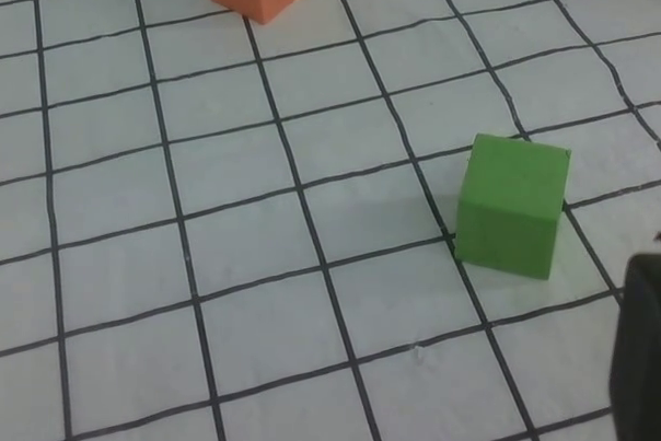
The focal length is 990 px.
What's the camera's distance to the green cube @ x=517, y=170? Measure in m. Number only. 0.35
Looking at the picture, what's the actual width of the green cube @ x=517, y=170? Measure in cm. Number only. 3
